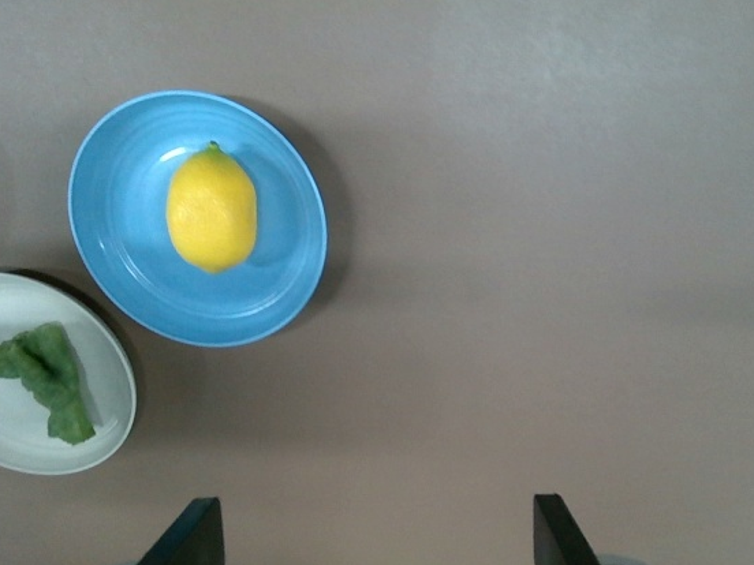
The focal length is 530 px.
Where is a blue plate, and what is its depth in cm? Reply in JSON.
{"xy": [124, 187], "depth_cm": 40.3}
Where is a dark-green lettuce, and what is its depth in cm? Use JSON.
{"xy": [43, 370], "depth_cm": 44.8}
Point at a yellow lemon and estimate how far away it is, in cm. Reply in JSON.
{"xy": [211, 209], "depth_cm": 35.5}
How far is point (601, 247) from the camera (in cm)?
41.9
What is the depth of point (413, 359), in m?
0.459
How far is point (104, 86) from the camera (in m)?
0.388
